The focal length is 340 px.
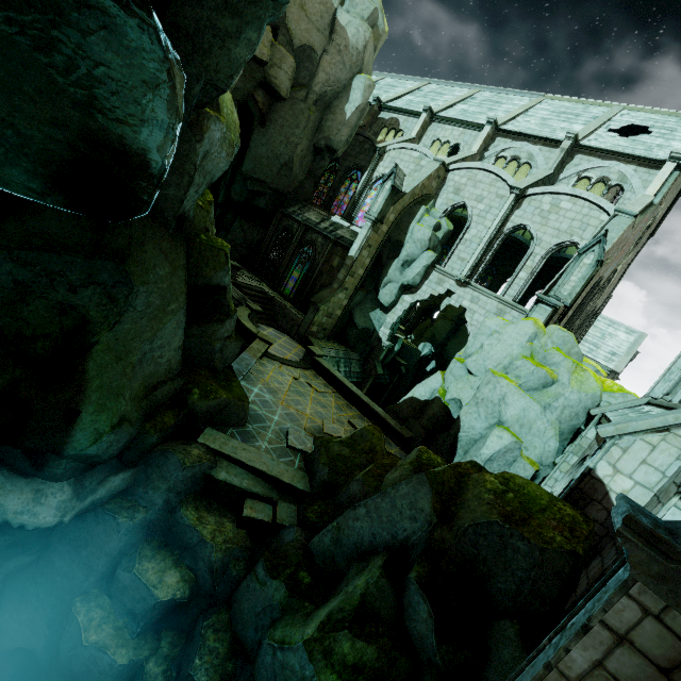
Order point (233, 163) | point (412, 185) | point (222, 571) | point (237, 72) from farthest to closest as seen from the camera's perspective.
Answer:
point (233, 163) > point (412, 185) > point (222, 571) > point (237, 72)

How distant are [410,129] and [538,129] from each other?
1049 cm

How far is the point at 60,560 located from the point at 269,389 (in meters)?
8.32

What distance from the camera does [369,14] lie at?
24.4 meters

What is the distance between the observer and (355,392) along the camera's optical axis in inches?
725

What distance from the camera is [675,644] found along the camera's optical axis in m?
2.71

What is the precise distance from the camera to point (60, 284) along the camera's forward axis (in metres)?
6.98

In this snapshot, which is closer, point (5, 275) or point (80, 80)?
point (80, 80)

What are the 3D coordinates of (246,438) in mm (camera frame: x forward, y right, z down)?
(11102, -3070, 3209)

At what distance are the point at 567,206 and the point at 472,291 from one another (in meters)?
6.96

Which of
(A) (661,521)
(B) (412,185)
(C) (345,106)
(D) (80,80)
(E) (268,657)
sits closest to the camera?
(A) (661,521)

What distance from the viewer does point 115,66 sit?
4.56m

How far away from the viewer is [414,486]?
6793mm

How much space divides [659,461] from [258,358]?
1374 cm

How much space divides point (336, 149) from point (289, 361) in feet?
58.1

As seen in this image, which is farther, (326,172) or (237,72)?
(326,172)

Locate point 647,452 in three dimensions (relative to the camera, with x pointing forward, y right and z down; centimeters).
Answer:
(666, 600, 219)

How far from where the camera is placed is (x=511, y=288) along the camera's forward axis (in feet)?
69.9

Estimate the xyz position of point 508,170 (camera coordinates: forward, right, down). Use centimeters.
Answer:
(3108, 1530, -1549)

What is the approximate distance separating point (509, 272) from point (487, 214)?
16.0 meters

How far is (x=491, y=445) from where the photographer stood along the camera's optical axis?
517 inches

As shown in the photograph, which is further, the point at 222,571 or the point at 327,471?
the point at 327,471

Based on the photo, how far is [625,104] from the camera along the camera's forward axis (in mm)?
25672
